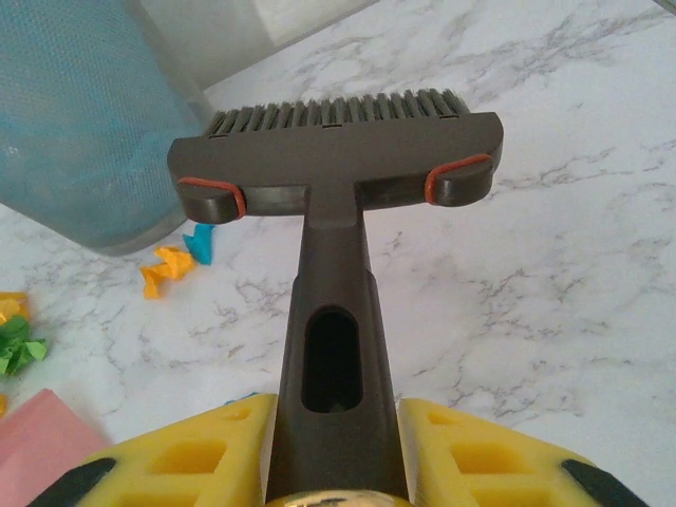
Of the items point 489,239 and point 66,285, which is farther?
point 66,285

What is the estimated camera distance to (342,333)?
9.5cm

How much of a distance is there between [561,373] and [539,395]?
0.02 m

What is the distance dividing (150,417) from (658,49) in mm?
491

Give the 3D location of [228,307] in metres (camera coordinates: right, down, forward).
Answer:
(-0.092, 0.043, 0.349)

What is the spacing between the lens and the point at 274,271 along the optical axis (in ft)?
1.15

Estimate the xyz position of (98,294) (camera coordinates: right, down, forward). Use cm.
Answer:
(-24.4, 3.8, 42.1)

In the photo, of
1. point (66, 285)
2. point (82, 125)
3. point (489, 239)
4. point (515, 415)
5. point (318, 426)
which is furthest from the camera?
point (66, 285)

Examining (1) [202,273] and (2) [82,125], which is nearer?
(2) [82,125]

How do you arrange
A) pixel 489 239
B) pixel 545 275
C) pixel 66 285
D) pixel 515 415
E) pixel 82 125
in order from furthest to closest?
pixel 66 285 > pixel 82 125 > pixel 489 239 > pixel 545 275 > pixel 515 415

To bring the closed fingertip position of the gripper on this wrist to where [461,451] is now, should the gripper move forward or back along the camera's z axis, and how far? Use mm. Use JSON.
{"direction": "back", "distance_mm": 23}

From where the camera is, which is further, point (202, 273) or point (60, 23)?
point (202, 273)

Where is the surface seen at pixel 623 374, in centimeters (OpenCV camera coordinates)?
(15.6, 6.4, 22.4)

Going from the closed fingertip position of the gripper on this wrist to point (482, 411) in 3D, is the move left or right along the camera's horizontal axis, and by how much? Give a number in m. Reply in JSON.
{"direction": "right", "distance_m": 0.083}

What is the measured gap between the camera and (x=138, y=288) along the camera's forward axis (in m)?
0.40

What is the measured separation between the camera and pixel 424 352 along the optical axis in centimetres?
27.0

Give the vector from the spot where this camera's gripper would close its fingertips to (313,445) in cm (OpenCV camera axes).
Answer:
(-0.5, -0.3, -2.1)

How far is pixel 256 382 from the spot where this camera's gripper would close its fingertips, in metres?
0.23

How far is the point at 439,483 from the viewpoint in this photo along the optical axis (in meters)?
0.06

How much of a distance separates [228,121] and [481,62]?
28.5 cm

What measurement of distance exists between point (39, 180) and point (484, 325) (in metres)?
0.36

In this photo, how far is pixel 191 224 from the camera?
16.65 inches

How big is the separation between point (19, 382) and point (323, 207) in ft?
1.39

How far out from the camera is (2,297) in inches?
17.45

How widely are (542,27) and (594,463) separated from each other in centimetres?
36.6

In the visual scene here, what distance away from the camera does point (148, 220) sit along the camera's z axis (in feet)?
1.34

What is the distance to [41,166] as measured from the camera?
1.072 ft
